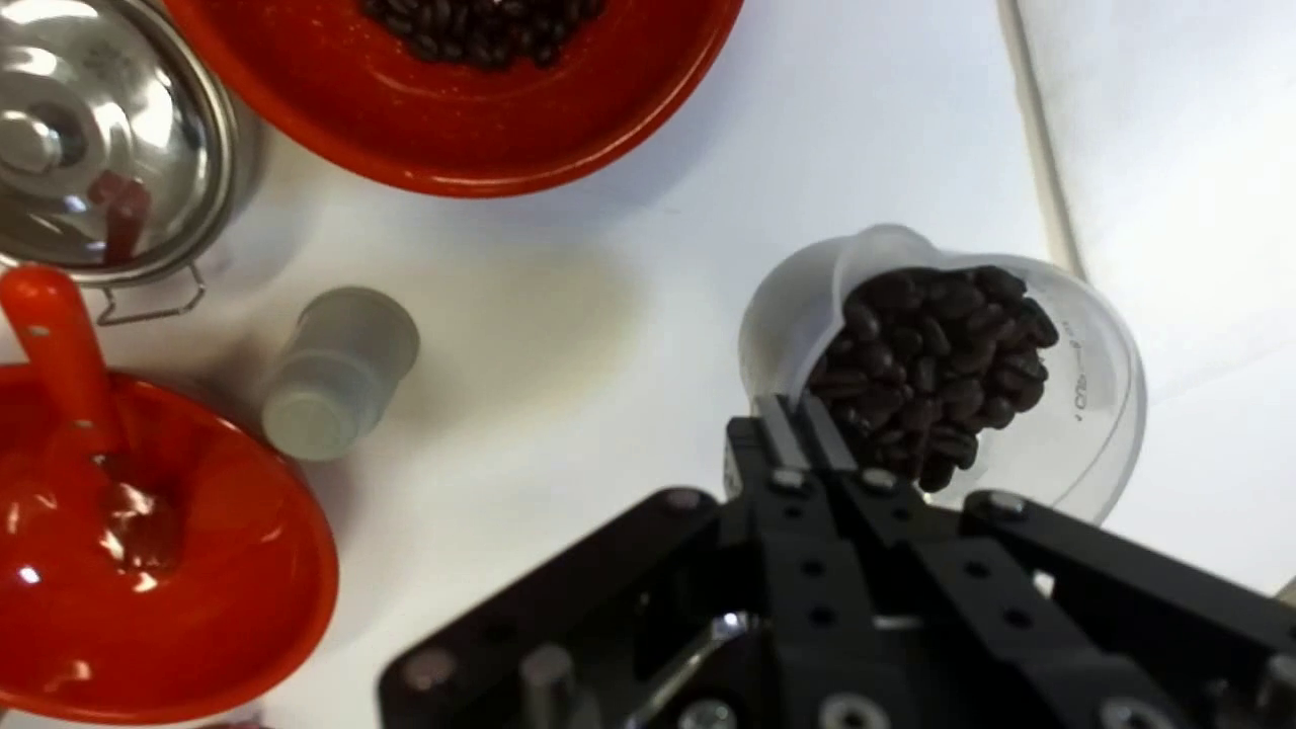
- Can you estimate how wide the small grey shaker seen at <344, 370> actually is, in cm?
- ~3.9 centimetres
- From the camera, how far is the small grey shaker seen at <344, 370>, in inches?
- ~9.3 inches
